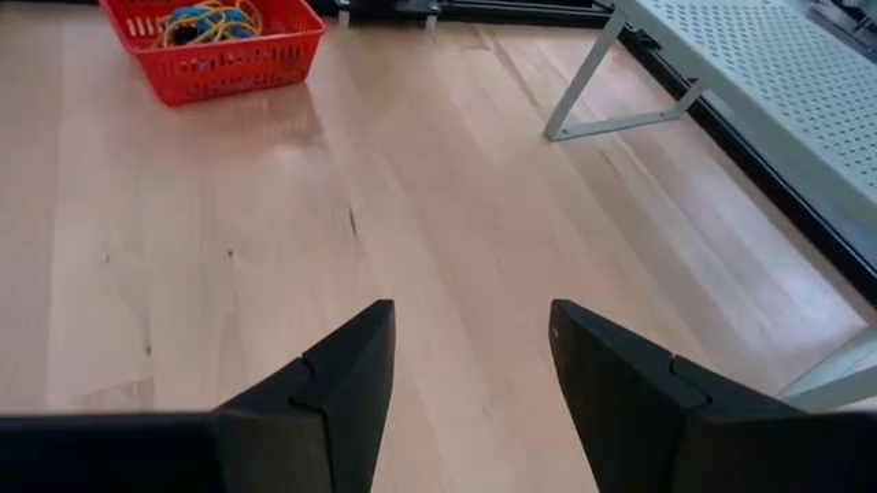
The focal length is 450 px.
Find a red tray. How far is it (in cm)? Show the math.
Location: (219, 67)
Edges: (132, 52), (314, 52)
Apparent size = 314 - 132 = 182 px
Physical size ≈ 13.8 cm
Distance from the camera = focal length · physical size / apparent size = 450 · 13.8 / 182 = 34.1 cm
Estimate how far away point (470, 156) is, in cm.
41.9
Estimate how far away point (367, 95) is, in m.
0.433
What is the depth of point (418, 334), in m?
0.300
